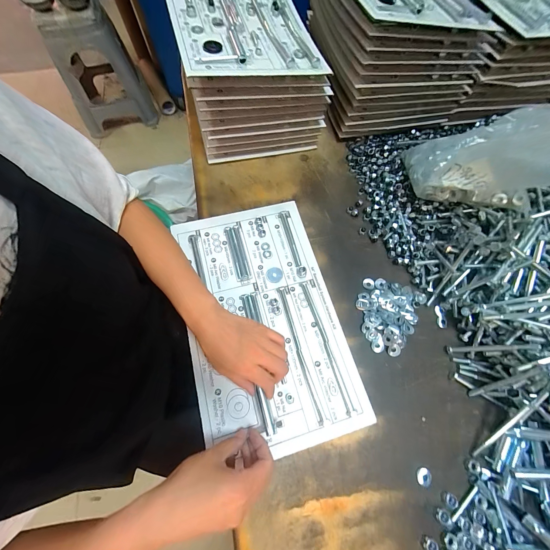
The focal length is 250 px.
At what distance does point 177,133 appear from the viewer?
1517mm

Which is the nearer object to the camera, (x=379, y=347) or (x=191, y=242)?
(x=379, y=347)

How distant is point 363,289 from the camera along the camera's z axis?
0.44 m

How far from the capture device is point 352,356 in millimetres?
393

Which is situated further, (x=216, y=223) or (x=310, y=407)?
(x=216, y=223)

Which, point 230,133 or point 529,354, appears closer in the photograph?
point 529,354

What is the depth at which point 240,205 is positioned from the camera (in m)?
0.49

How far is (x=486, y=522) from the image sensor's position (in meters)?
0.32

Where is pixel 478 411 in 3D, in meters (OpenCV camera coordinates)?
(0.305, 0.204, 0.373)

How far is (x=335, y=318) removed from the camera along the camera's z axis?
1.357 feet

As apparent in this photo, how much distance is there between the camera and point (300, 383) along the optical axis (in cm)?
37.3

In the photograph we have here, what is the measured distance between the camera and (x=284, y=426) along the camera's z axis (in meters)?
0.35

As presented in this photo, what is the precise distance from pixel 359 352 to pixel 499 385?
0.19 m

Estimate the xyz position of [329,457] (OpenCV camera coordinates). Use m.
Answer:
(0.075, 0.252, 0.343)

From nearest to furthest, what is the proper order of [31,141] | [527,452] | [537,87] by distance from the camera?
[31,141], [527,452], [537,87]

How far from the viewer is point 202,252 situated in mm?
443

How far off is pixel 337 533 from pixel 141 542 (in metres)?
0.23

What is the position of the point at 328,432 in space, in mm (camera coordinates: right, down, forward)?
(75, 219, 347)

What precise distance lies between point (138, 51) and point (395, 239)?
217.5 centimetres

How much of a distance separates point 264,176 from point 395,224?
0.28 metres

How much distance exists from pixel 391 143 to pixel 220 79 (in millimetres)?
377

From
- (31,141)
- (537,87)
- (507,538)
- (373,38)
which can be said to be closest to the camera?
(31,141)

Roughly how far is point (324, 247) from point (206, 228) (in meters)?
0.22
